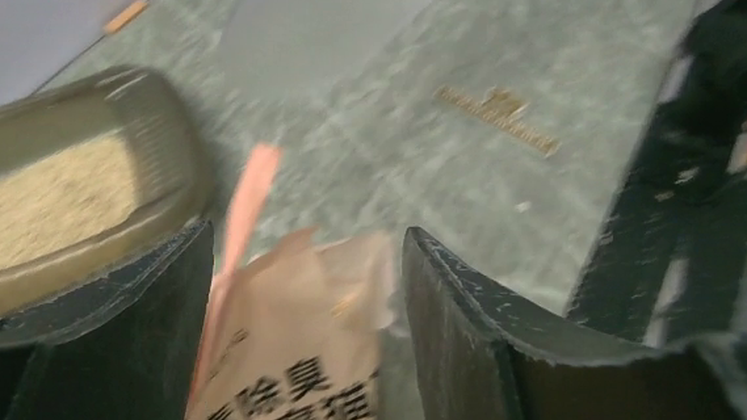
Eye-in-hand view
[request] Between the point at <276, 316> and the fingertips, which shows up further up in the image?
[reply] the fingertips
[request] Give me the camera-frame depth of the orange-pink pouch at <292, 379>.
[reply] approx. 27.3 cm
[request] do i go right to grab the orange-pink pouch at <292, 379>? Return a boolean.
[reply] false
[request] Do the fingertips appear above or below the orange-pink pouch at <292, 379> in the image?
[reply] above
